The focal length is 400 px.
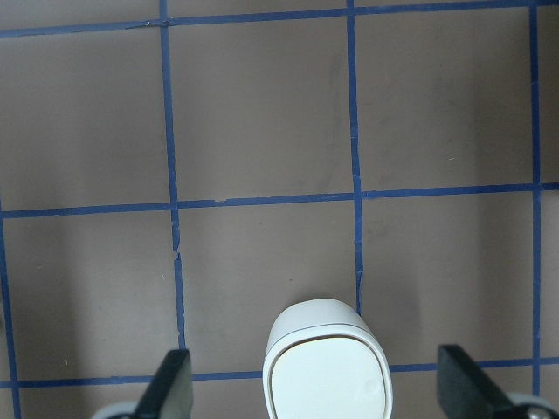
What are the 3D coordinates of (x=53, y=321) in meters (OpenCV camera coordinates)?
(-0.315, 0.157, 0.548)

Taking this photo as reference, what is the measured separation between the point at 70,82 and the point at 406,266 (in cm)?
50.3

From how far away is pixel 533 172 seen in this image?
0.530 meters

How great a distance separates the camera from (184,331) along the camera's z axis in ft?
1.800

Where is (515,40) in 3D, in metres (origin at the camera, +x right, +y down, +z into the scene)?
(0.297, -0.214, 0.516)

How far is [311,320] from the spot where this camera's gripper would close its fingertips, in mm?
309

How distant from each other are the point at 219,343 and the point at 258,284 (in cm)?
9.9

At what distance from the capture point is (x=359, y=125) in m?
0.526

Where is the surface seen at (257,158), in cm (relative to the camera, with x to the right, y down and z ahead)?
(-3.6, -6.4, 52.9)

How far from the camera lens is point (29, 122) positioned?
52.4cm

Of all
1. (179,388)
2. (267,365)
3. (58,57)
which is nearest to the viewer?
(179,388)

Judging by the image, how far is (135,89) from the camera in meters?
0.521

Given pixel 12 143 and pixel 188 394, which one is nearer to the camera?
pixel 188 394

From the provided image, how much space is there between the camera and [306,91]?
1.713 ft

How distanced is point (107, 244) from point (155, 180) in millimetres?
108

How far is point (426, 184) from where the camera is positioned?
53.2 cm

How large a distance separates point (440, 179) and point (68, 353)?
556 millimetres

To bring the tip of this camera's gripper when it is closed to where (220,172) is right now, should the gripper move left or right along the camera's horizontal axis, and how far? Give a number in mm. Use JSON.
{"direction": "left", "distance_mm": 95}

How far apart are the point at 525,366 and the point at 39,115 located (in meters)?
0.732

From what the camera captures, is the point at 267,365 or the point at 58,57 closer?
the point at 267,365

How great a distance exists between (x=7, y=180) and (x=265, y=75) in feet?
1.204

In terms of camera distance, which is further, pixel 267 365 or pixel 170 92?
pixel 170 92

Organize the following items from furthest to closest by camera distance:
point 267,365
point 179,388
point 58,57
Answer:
point 58,57
point 267,365
point 179,388

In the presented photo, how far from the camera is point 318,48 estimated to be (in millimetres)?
518

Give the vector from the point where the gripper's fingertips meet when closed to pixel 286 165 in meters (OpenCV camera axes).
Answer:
(-0.009, -0.114, 0.371)

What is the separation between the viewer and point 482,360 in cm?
54.9

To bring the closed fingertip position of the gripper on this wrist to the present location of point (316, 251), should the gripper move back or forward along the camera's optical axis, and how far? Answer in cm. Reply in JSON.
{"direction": "forward", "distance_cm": 38.1}
